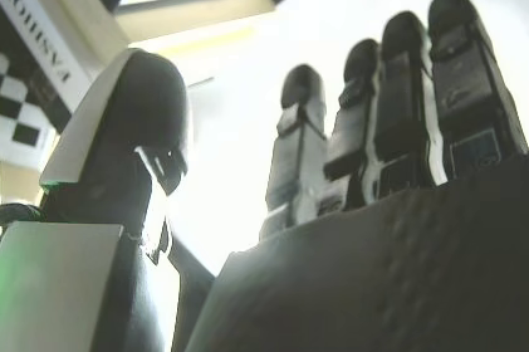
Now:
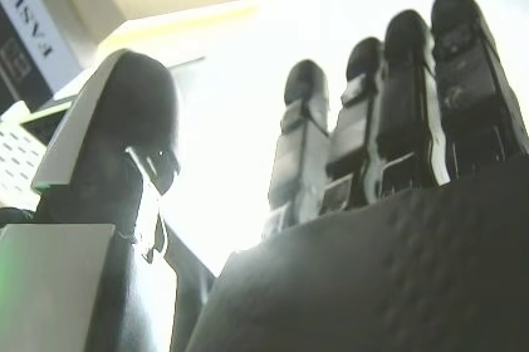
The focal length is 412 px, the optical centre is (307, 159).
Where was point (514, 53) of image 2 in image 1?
[506, 50]
